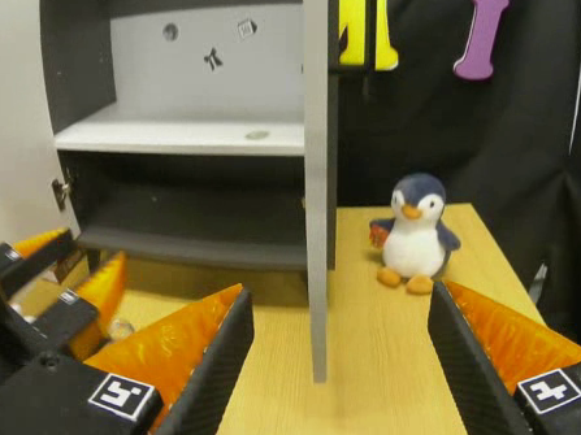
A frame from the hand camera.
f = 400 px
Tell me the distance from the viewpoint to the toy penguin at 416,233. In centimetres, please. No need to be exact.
Close to 63 cm.
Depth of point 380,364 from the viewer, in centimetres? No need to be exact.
Looks like 52 cm.
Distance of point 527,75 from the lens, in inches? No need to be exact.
It's about 35 in away.
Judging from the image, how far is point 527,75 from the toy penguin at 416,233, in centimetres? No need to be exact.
approx 71 cm
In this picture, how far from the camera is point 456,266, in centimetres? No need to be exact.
70 cm from the camera.
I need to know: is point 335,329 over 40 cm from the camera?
yes
